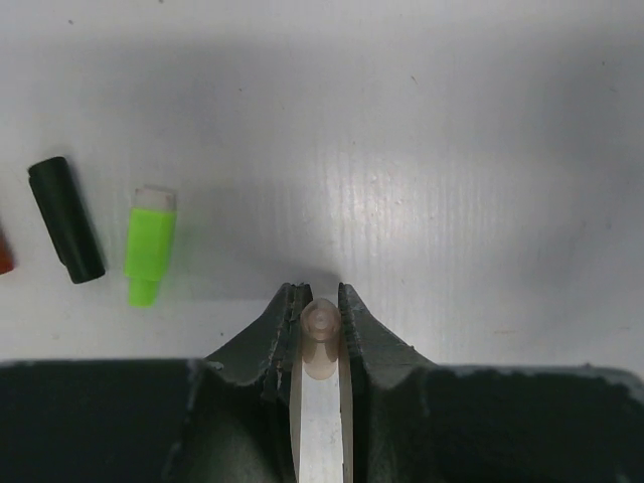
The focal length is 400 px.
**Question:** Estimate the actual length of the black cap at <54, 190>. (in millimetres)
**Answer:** 41

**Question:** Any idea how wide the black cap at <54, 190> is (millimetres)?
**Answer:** 12

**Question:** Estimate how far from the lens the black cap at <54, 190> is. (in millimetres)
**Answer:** 126

